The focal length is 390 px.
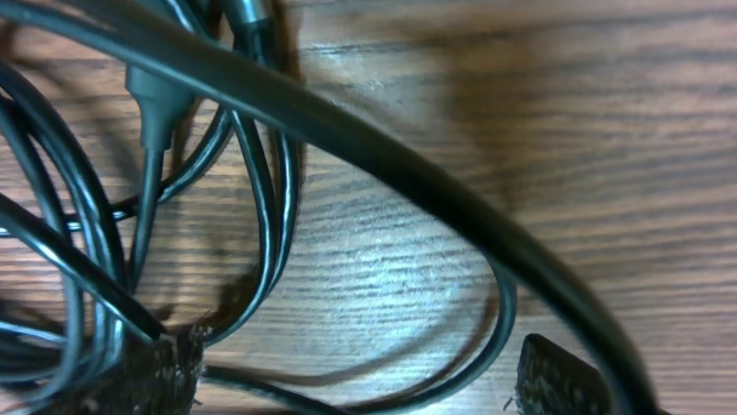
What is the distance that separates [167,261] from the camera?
0.119 meters

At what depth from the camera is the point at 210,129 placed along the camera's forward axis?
0.096 m

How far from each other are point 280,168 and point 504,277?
0.063 m

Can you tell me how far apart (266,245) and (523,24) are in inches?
3.12

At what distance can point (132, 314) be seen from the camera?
3.87 inches

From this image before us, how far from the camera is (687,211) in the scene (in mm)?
91

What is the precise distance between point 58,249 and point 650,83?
0.448ft

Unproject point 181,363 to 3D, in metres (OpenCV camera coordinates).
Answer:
(-0.039, 0.033, 0.081)

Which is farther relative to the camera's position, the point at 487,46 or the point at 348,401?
the point at 348,401

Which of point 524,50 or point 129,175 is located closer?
point 524,50

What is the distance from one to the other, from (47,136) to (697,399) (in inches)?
7.39

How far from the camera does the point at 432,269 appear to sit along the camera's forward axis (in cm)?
10.7

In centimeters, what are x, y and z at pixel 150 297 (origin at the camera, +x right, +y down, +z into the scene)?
(-7.1, 2.9, 12.7)

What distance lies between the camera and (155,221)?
0.113 metres

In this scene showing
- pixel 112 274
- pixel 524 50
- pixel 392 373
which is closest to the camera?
pixel 524 50

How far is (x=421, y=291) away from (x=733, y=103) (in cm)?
8.0

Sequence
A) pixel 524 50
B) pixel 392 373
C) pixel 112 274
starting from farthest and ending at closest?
pixel 392 373, pixel 112 274, pixel 524 50

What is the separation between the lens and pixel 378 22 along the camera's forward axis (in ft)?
0.272

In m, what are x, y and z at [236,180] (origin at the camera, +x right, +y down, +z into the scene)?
(-0.035, -0.007, 0.104)

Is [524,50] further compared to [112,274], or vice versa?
[112,274]

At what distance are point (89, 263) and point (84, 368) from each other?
52 mm

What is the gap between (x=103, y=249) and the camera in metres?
0.102

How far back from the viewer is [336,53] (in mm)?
87
